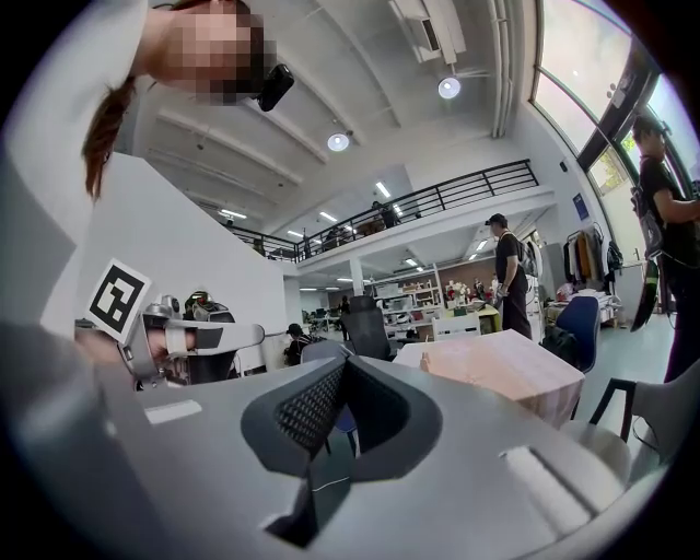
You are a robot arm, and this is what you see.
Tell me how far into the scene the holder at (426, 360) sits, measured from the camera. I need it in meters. 0.61 meters
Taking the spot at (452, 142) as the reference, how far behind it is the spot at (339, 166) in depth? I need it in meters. 1.78 meters
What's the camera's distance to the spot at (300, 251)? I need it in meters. 6.15 meters
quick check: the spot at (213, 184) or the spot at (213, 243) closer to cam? the spot at (213, 243)
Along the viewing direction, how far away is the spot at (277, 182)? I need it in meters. 5.78 meters
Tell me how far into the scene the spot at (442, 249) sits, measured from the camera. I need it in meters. 5.34 meters
